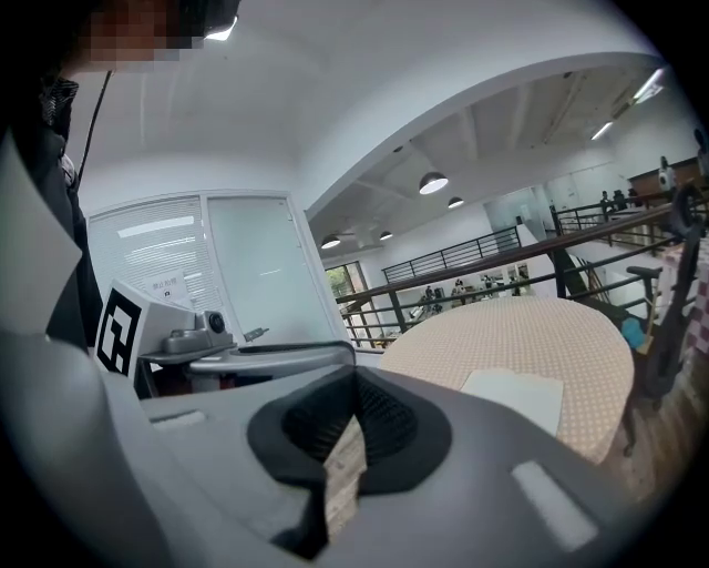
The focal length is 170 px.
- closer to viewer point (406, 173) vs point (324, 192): point (324, 192)
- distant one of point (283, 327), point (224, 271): point (283, 327)
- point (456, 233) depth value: 625 centimeters
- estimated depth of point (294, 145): 192 centimeters
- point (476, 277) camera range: 713 centimeters
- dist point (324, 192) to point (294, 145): 112 centimeters
